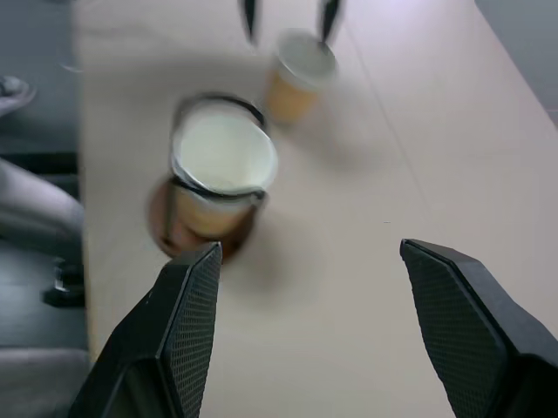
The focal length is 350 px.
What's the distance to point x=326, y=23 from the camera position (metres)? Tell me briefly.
Close to 0.348 meters.
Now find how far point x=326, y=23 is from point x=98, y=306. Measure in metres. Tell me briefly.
roughly 0.343 meters
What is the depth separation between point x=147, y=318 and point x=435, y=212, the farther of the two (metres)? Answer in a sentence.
Point x=435, y=212 is 0.394 meters farther back.
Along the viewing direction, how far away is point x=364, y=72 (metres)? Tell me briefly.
Depth: 0.530 meters.
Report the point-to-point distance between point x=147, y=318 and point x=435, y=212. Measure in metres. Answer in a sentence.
It comes to 0.463 meters.
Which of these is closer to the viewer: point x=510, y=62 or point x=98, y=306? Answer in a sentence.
Point x=98, y=306 is closer to the camera.
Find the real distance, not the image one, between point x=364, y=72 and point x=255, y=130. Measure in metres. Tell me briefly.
About 0.351 meters, straight-line.
